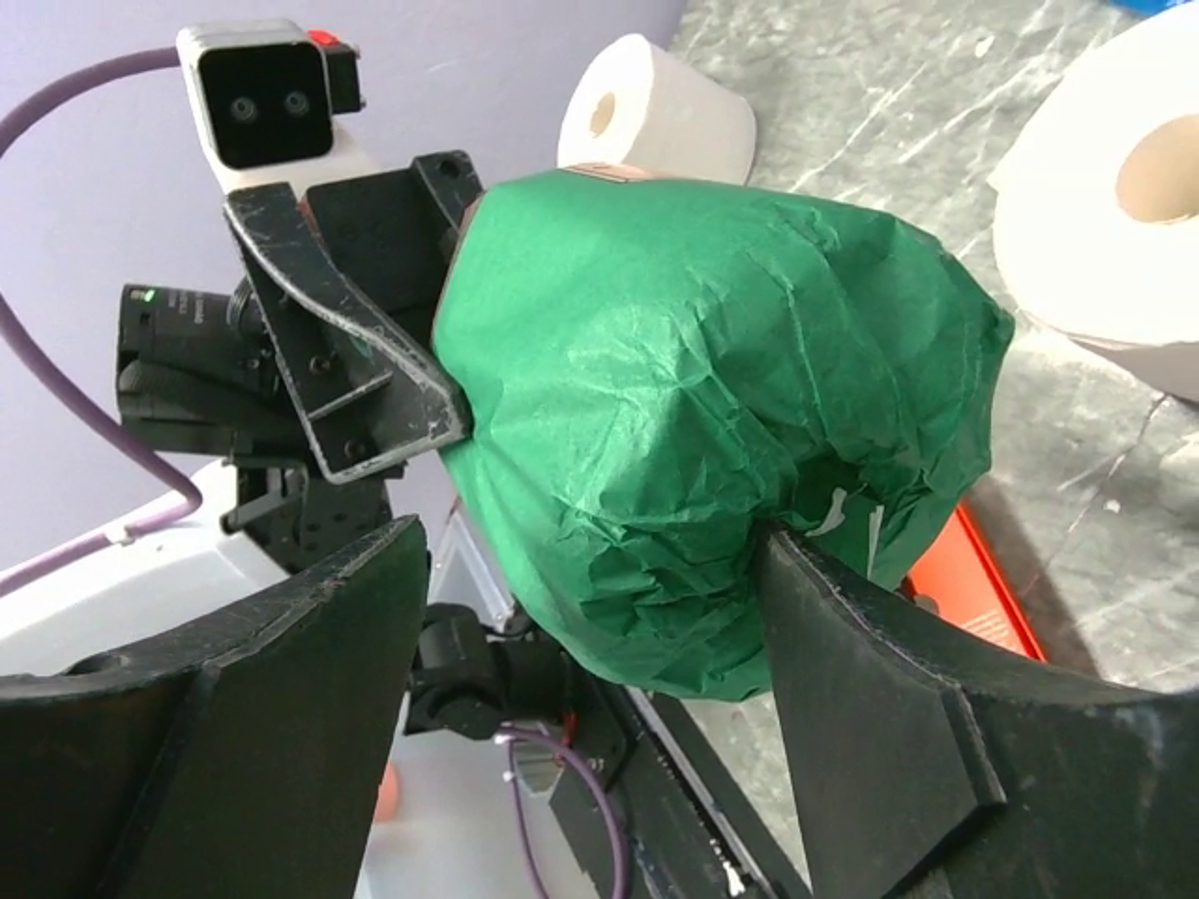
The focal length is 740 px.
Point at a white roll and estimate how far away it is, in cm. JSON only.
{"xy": [643, 111], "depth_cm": 47.8}
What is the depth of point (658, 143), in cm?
49.2
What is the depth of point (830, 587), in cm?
10.3
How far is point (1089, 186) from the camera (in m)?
0.242
